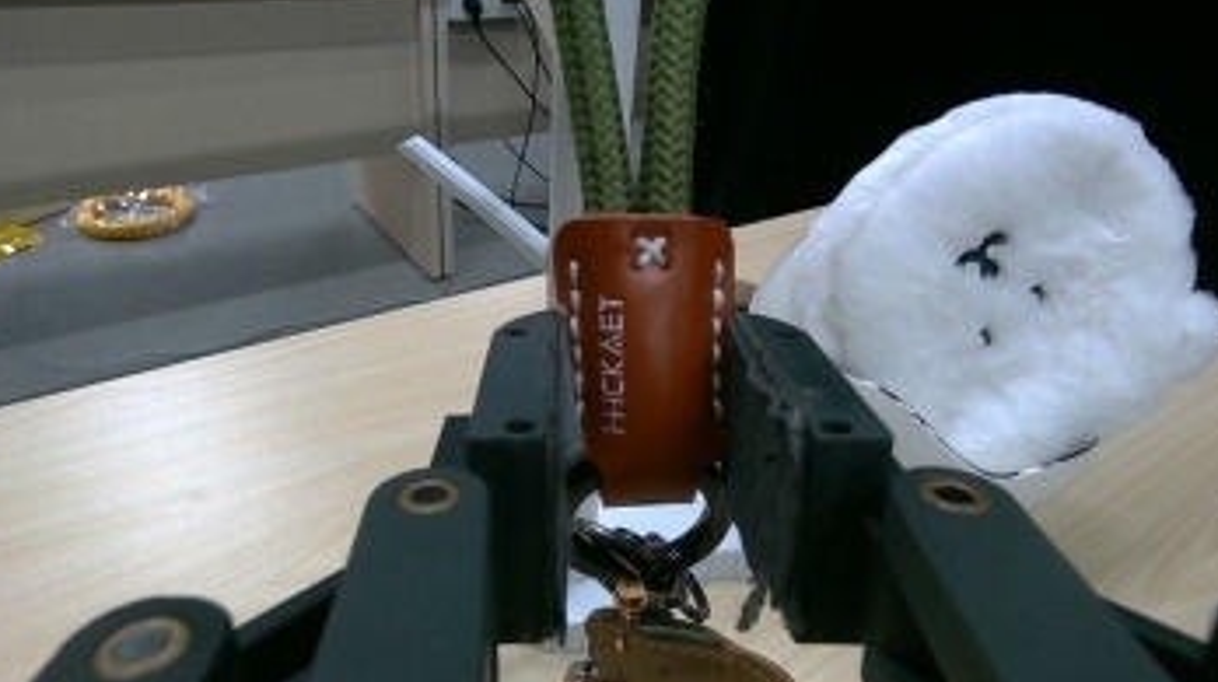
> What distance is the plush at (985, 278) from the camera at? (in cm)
Approx. 27 cm.
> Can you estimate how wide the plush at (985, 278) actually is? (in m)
Approx. 0.13 m.
